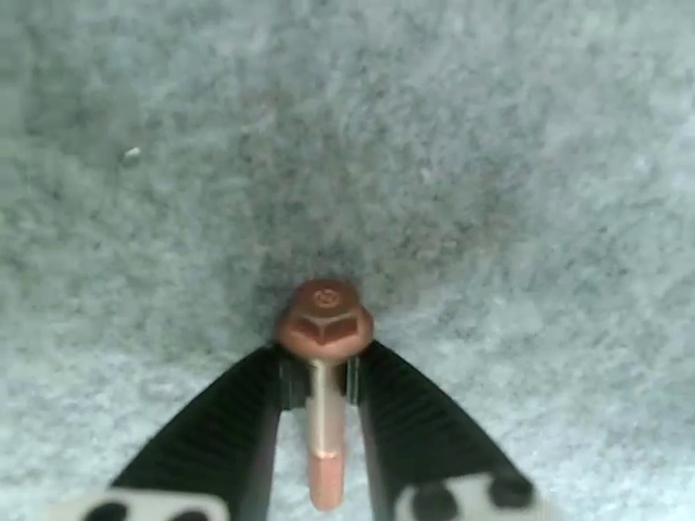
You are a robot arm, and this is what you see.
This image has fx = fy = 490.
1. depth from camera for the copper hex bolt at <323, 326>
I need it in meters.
The depth is 0.105 m.
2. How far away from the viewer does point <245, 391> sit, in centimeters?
Point <245, 391> sits about 10.3 cm away.
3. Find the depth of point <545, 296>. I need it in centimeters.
It's about 12.9 cm away.
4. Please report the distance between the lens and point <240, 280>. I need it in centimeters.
Approximately 10.7 cm.
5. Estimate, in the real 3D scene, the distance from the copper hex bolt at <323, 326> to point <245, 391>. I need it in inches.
About 0.8 in.
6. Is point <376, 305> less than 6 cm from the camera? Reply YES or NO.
NO
